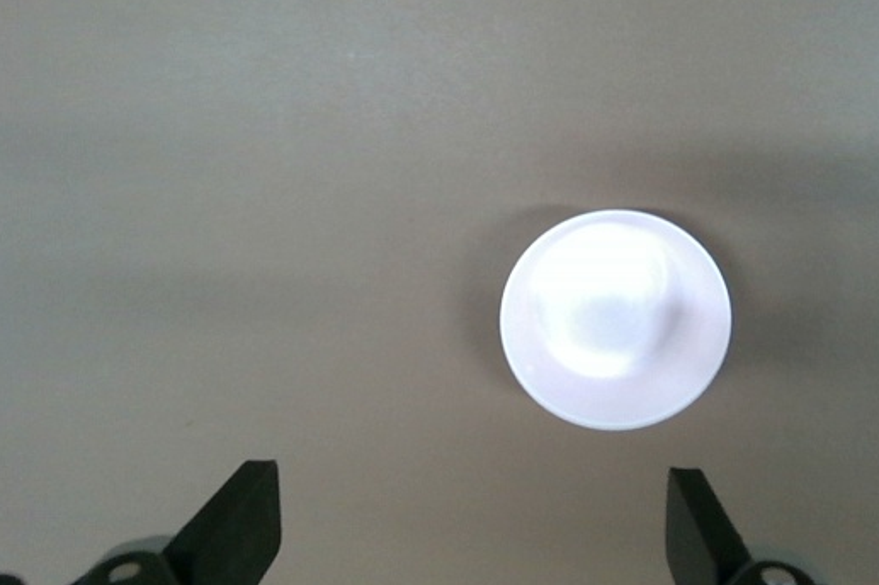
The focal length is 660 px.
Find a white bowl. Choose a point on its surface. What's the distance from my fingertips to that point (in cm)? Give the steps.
Where the fingertips would meet: pixel (474, 504), depth ≈ 16.4 cm
White bowl: pixel (614, 317), depth ≈ 37.8 cm
Forward = object depth − fingertip depth = 37.8 − 16.4 = 21.4 cm
Right of the fingertips ≈ 6.7 cm
Down from the fingertips ≈ -2.7 cm
Straight-line distance = √(forward² + right² + down²) = √(21.4² + 6.7² + (-2.7)²) = 22.6 cm
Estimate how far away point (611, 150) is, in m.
0.370
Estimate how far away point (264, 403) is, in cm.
41.6
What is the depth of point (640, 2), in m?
0.353
